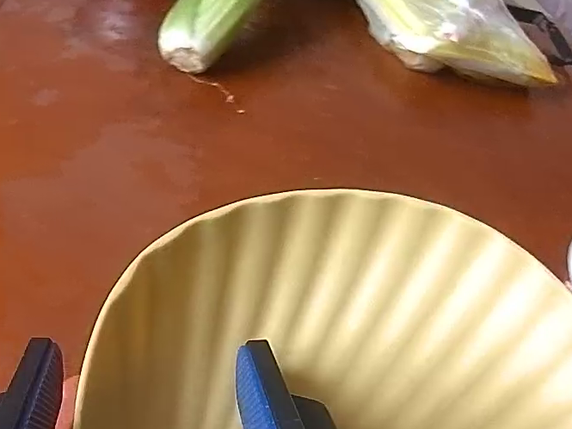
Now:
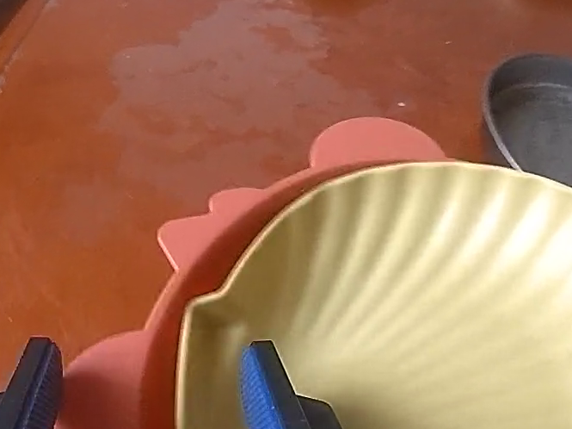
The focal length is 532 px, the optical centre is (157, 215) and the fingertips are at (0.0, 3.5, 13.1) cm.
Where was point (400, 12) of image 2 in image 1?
[275, 140]
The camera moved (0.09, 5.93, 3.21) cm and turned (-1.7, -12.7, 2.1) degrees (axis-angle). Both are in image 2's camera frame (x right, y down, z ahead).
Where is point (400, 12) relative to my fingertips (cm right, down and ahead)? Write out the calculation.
Match in image 1: (275, 140)
Lens distortion: too large to triangulate
Depth by eye ≈ 28.2 cm
Right of the camera ≈ 14.8 cm
Down from the camera ≈ -12.3 cm
From the fingertips = (right, down, depth) - fingertips = (14.8, -12.3, 28.2) - (0.0, 3.5, 13.1) = (14.8, -15.8, 15.1) cm
Between the fingers? no
